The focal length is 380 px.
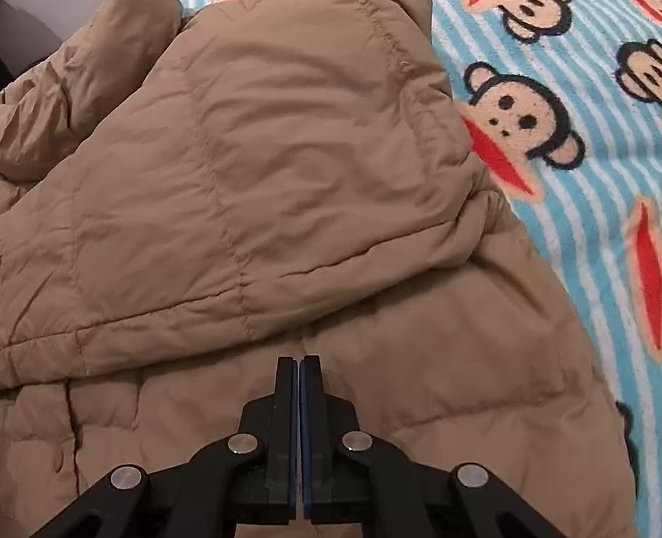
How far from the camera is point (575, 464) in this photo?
0.102 metres

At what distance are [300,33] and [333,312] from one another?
0.412ft

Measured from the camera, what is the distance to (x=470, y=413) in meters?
0.118

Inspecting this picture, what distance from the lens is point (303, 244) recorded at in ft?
0.440

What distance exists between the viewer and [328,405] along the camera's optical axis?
0.308ft

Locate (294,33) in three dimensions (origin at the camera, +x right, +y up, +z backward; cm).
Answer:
(-1.5, 10.9, -14.9)

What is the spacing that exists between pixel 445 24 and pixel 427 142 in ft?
0.397

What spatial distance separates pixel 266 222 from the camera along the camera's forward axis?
13.9 cm

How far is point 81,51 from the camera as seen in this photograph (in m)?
0.196

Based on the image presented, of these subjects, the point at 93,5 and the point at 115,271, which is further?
the point at 93,5

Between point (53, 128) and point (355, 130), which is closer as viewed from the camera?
point (355, 130)

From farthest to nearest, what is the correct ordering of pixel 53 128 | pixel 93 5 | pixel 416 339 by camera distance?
pixel 93 5
pixel 53 128
pixel 416 339

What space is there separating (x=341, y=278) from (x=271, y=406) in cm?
5.2

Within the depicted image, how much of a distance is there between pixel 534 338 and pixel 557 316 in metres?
0.014

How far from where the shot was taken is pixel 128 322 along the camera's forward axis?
14.6 centimetres

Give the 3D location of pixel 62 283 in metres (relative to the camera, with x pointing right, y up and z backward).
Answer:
(-0.144, -0.008, -0.165)

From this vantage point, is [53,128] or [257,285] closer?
[257,285]

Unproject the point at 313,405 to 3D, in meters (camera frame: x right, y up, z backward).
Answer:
(-0.004, -0.034, -0.090)

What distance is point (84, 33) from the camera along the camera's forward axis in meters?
0.222

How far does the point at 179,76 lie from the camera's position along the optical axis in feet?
0.554

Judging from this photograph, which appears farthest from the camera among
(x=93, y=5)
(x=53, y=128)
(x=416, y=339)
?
(x=93, y=5)

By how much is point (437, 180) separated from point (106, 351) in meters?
0.160

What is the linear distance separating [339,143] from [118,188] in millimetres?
111
